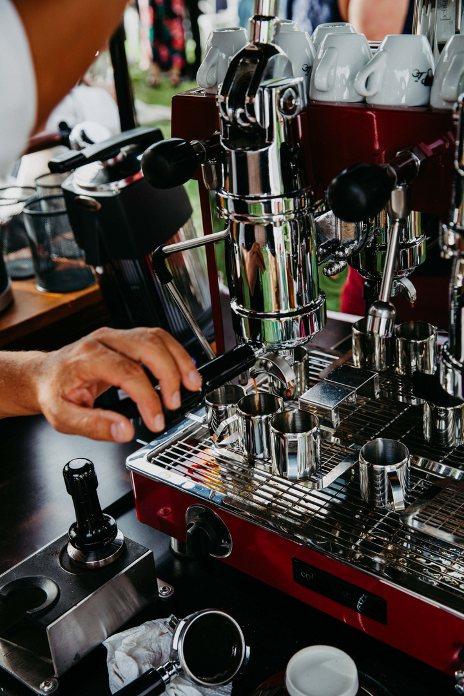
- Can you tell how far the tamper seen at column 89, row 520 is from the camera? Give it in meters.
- 1.079 m
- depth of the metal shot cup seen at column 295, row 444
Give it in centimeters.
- 105.1 cm
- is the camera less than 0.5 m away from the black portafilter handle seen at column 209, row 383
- Nope
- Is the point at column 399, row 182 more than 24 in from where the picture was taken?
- Yep
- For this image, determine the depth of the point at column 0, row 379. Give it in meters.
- 0.990 m
